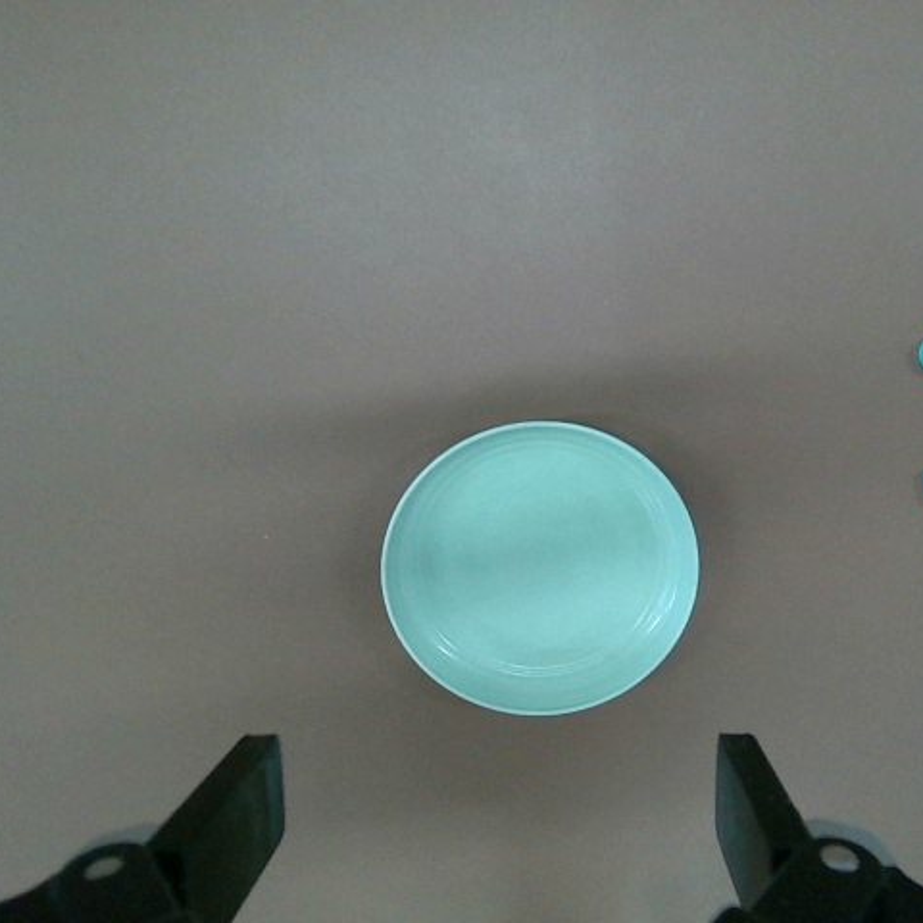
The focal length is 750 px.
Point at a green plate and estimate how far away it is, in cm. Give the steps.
Pixel: (539, 566)
Edges: (381, 568), (697, 568)
Span in pixels = 697 − 381 = 316 px
True span ≈ 19.5 cm
Distance from the camera = focal length × true span ÷ span in pixels = 750 × 19.5 ÷ 316 = 46.3 cm
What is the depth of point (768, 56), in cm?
41.5
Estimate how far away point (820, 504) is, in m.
0.49
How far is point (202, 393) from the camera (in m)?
0.45
